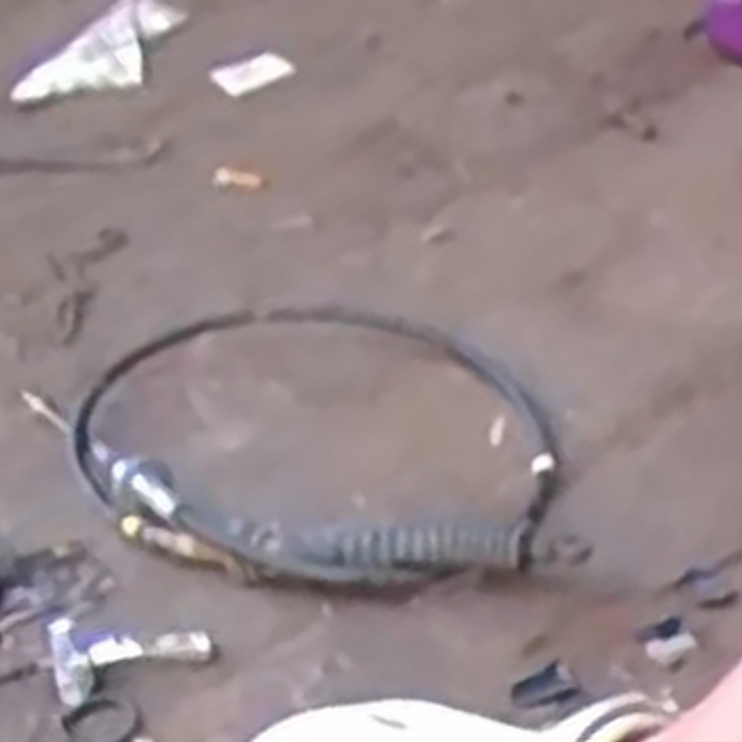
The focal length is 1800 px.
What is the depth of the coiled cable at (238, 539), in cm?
81.9
